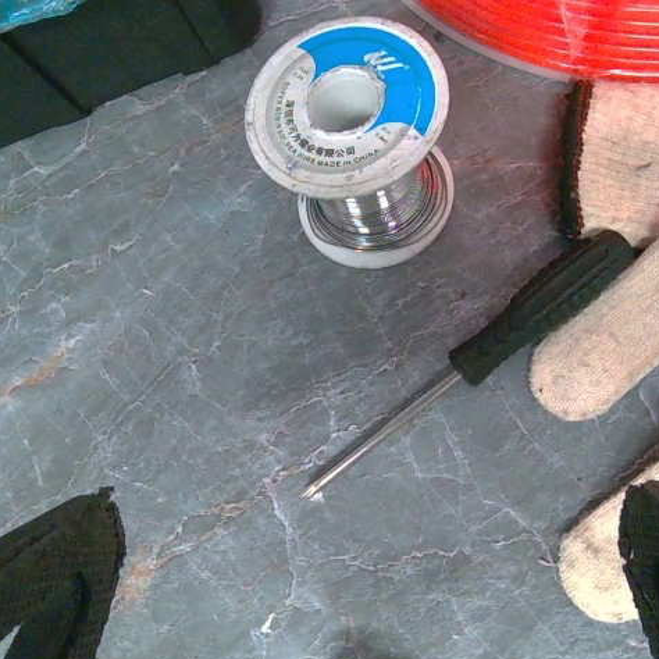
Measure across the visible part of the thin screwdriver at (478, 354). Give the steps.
Real size: about 14.5 cm
Endpoints: (304, 491), (625, 240)
Size in pixels = sqrt((625 - 304)^2 + (491 - 240)^2) = 407 px
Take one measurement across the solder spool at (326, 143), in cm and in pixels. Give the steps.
Real size: about 5.7 cm
Endpoints: (250, 147), (436, 139)
Size in pixels = sqrt((436 - 250)^2 + (147 - 139)^2) = 186 px
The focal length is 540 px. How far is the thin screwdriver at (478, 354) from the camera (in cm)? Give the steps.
Distance = focal length * real size / size in pixels = 540 * 14.5 / 407 = 19.2 cm
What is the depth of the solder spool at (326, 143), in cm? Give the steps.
Distance = focal length * real size / size in pixels = 540 * 5.7 / 186 = 16.5 cm
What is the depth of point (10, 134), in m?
0.262
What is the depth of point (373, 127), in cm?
16.3
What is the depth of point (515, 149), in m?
0.217
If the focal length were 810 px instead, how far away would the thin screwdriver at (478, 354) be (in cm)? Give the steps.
Distance = focal length * real size / size in pixels = 810 * 14.5 / 407 = 28.9 cm
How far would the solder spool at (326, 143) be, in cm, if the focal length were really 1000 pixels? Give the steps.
Distance = focal length * real size / size in pixels = 1000 * 5.7 / 186 = 30.6 cm
